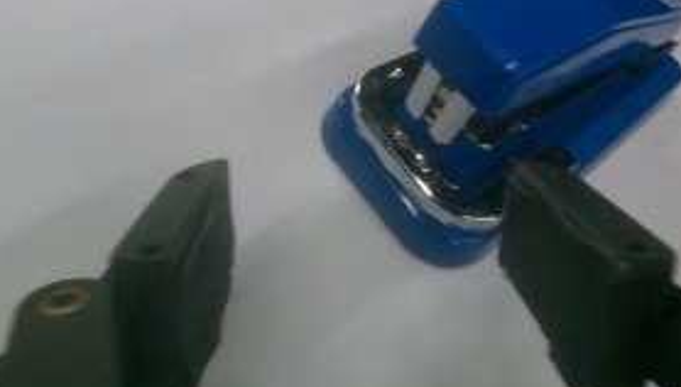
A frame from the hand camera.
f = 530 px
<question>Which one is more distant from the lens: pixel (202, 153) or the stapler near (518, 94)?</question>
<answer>pixel (202, 153)</answer>
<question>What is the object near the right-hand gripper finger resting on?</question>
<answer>A plain whitish surface</answer>
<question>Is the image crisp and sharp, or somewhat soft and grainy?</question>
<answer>The image is somewhat soft and grainy.</answer>
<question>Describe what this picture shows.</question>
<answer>A blue stapler with shiny metal parts sits on a whitish surface, with two dark gripper fingers reaching in from the lower left and lower right.</answer>
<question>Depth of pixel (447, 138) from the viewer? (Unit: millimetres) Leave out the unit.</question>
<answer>120</answer>
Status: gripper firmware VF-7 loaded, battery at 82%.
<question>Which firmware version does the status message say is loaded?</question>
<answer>The loaded firmware version is VF-7.</answer>
